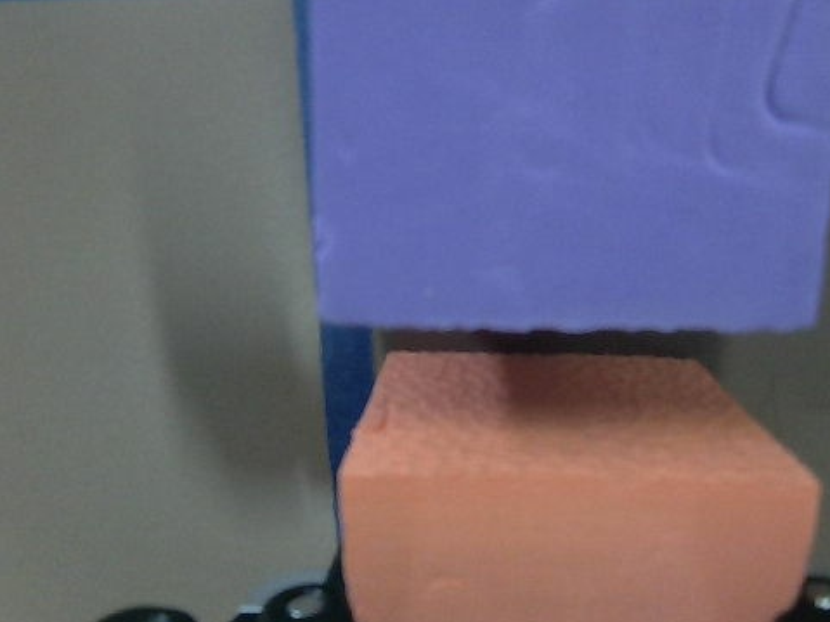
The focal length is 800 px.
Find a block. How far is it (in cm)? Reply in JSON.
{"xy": [579, 532], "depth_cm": 10.6}
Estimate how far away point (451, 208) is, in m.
0.086
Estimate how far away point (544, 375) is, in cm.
14.2
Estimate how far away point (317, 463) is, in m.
0.169
